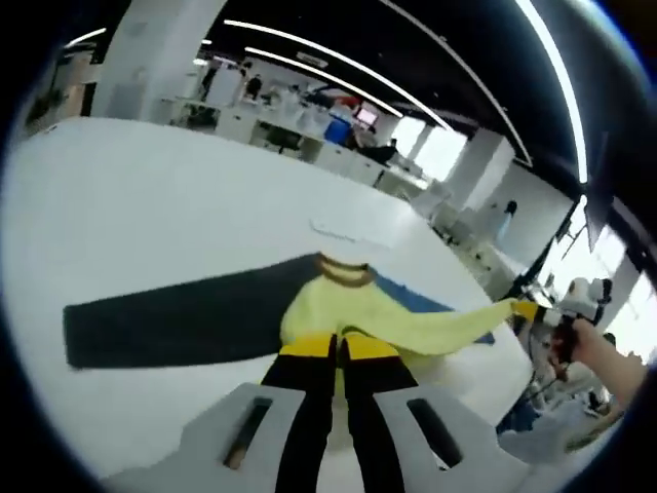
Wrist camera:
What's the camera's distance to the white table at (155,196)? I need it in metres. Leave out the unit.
0.341
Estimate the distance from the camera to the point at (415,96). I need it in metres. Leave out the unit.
4.541
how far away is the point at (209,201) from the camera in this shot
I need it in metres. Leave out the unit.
0.425
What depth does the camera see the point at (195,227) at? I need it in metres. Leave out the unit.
0.344
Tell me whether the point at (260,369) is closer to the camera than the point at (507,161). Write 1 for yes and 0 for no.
1
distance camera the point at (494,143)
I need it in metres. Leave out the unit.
3.137
